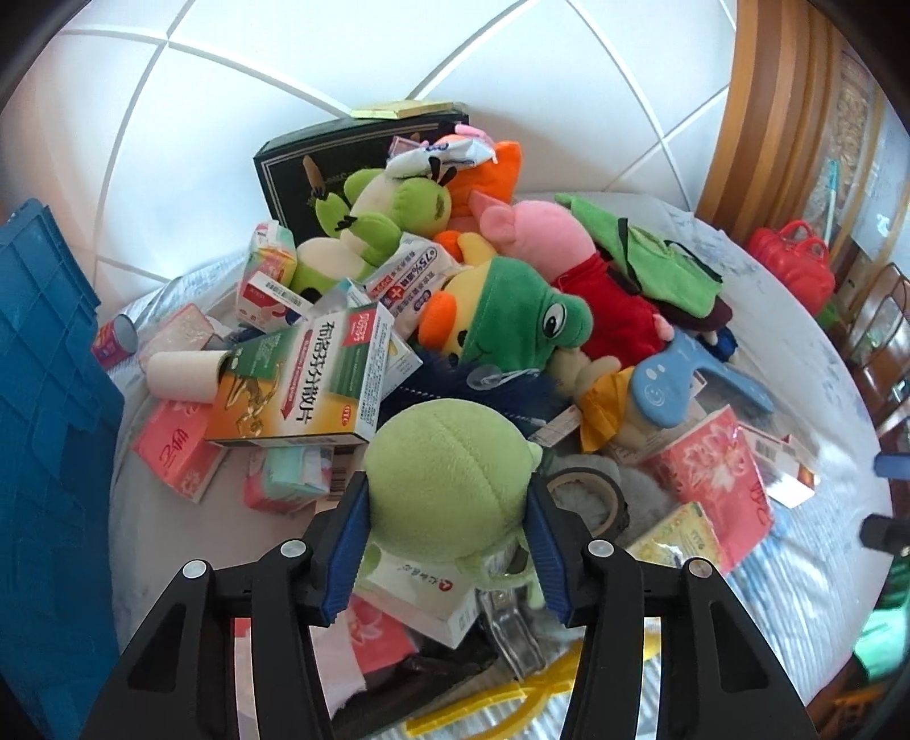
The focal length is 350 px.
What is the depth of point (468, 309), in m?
0.240
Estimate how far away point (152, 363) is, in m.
0.235
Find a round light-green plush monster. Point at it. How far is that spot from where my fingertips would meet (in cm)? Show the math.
Where the fingertips would meet: at (448, 481), depth: about 13.1 cm
Round light-green plush monster: at (450, 468), depth: about 10.8 cm
Forward = object depth - fingertip depth = 10.8 - 13.1 = -2.3 cm
Right of the fingertips: about 0.1 cm
Down from the fingertips: about -1.0 cm
Total distance = sqrt(forward^2 + right^2 + down^2) = sqrt((-2.3)^2 + 0.1^2 + (-1.0)^2) = 2.5 cm
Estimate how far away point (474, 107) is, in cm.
43.7
